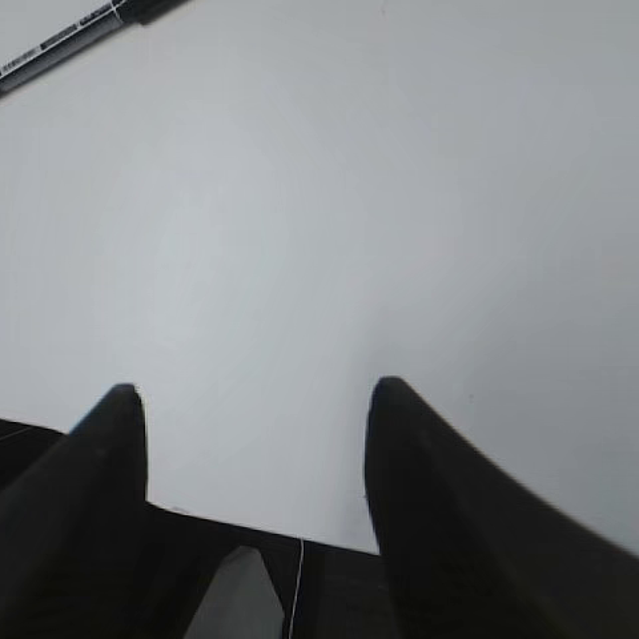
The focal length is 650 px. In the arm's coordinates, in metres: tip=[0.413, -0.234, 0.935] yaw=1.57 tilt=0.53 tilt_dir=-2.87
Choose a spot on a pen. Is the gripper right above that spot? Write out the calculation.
Pen: pixel (61, 47)
Spot straight below the gripper: (307, 387)
Offset right in the image ≈ -0.105 m
Offset up in the image ≈ 0.148 m
Image right, in the arm's axes = (cos(yaw), sin(yaw)) = (cos(1.57), sin(1.57)) = (0.001, 1.000)
Image up, in the arm's axes = (-sin(yaw), cos(yaw)) = (-1.000, 0.001)
Move = offset right × image right + offset up × image up = -0.105 × (0.001, 1.000) + 0.148 × (-1.000, 0.001) = (-0.148, -0.105) m
Goal = tip + move = (0.413, -0.234) + (-0.148, -0.105) = (0.265, -0.339) m
Distance to move = √((-0.148)² + (-0.105)²) = 0.181 m
Lined up (within 0.02 m)? 0.181 ≥ 0.02, so no
